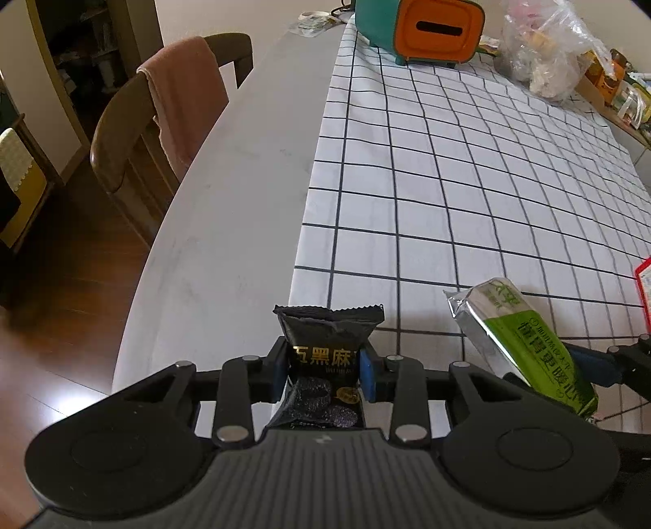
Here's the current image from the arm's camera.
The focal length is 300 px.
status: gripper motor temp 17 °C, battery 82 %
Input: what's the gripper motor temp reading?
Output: 17 °C
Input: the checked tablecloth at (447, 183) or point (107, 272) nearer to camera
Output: the checked tablecloth at (447, 183)
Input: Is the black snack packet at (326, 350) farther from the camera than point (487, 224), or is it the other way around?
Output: point (487, 224)
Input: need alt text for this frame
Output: Gripper reaching a small black packet at the edge of a grid-patterned tablecloth.
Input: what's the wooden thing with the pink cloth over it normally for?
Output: Sitting on
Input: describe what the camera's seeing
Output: A black gripper at the bottom of the frame is around a small black packet on a table partly covered by a white grid-patterned cloth, with a green and silver packet to the right and wooden chairs to the left.
